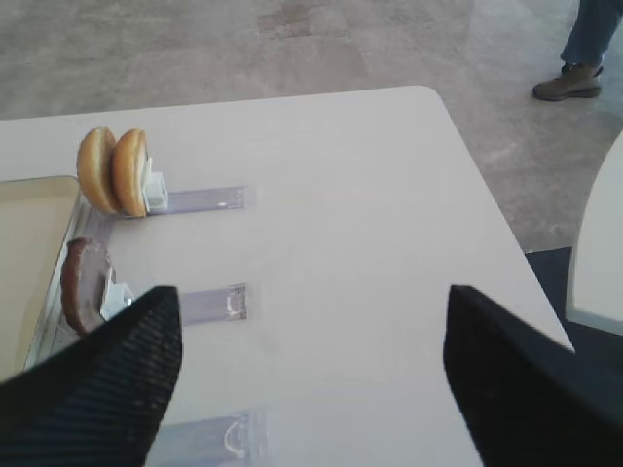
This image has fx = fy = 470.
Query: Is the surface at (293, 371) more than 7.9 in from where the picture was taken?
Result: Yes
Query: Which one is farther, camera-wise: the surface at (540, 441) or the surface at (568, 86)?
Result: The surface at (568, 86)
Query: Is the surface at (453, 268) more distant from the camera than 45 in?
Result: No
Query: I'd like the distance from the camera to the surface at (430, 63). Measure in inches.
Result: 100.3 in
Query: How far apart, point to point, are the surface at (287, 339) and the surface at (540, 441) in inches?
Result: 14.5 in
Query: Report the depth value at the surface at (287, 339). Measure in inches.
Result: 17.0 in
